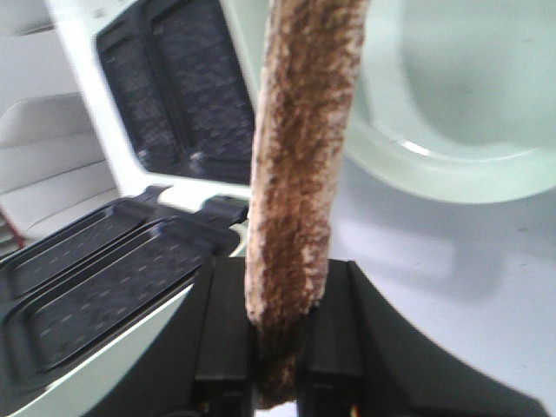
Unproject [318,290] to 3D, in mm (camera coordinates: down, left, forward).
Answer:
(21, -8, 89)

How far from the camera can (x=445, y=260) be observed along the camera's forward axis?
0.248 m

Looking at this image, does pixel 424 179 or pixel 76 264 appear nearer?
pixel 424 179

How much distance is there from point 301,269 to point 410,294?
0.218 metres

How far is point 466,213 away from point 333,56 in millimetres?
181

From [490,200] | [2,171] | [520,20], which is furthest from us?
[2,171]

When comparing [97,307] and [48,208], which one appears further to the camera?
[48,208]

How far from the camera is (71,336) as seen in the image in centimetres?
23.1

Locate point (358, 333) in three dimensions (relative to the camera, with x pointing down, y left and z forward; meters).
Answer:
(0.029, -0.016, 0.086)

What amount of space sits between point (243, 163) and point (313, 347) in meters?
0.208

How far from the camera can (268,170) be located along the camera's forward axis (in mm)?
79

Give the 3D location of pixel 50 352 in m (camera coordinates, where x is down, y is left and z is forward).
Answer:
(0.085, 0.119, 0.224)

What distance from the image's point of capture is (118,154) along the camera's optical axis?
2.224 feet

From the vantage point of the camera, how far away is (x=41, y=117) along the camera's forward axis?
4.623 ft

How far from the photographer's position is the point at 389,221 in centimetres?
27.0

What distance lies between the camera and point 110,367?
20.3 centimetres

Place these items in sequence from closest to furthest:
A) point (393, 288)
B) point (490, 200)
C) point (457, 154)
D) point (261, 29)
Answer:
point (490, 200) < point (457, 154) < point (261, 29) < point (393, 288)

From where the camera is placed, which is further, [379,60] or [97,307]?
[97,307]

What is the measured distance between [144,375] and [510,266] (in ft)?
0.664

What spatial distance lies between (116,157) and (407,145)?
570mm

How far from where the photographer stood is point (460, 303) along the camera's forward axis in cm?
25.1

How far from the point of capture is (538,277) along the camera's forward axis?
0.209 meters

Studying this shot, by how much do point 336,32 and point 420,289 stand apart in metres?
0.233
